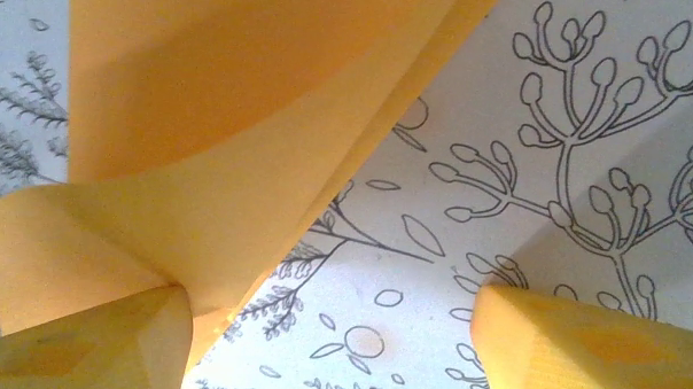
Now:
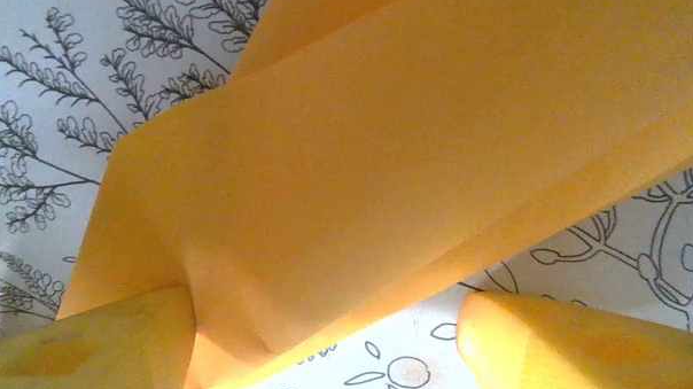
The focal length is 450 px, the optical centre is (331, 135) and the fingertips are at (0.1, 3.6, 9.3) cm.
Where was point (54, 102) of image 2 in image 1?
[44, 127]
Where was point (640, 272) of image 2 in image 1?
[554, 220]
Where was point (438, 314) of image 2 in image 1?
[377, 281]
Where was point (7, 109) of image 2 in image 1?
[13, 137]
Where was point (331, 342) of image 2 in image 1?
[290, 317]
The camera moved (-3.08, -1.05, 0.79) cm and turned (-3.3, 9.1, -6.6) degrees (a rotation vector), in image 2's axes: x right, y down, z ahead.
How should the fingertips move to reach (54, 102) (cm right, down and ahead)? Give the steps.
Match in image 1: (44, 127)
Lens distortion: small
Corrected for the turn = (44, 127) rotated by (3.3, -9.1, 6.6) degrees = (-66, 56)
Disparity in x = -66 - 54 = -120 px
Pixels from centre = -66 - 331 = -397 px
Depth = (focal length * move right - pixels from centre * move ahead) / disparity = (450 * (-3.08) - (-397) * 0.79) / (-120) = (-1386 - (-313.63)) / (-120) = -1072.37 / (-120) = 8.9 cm
Right of the camera = (x - centre x) * depth / focal length = (54 - 331) * 8.9 / 450 = -5.5 cm
Down from the camera = (y - centre y) * depth / focal length = (102 - 135) * 8.9 / 450 = -0.7 cm
Offset = (right, down, depth) - fingertips = (-5.5, -0.7, 8.9) - (0.1, 3.6, 9.3) = (-5.6, -4.3, -0.4) cm
Between the fingers? no
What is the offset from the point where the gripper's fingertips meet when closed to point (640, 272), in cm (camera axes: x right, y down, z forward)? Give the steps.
Match in image 1: (554, 220)
Lens distortion: small
Corrected for the turn = (554, 220) rotated by (3.3, -9.1, 6.6) degrees = (460, 208)
Disparity in x = 460 - 640 = -180 px
Pixels from centre = 460 - 331 = 129 px
Depth = (focal length * move right - pixels from centre * move ahead) / disparity = (450 * (-3.08) - 129 * 0.79) / (-180) = (-1386 - 101.91) / (-180) = -1487.91 / (-180) = 8.3 cm
Right of the camera = (x - centre x) * depth / focal length = (640 - 331) * 8.3 / 450 = 5.7 cm
Down from the camera = (y - centre y) * depth / focal length = (272 - 135) * 8.3 / 450 = 2.5 cm
Offset = (right, down, depth) - fingertips = (5.7, 2.5, 8.3) - (0.1, 3.6, 9.3) = (5.6, -1.1, -1.0) cm
Between the fingers? no
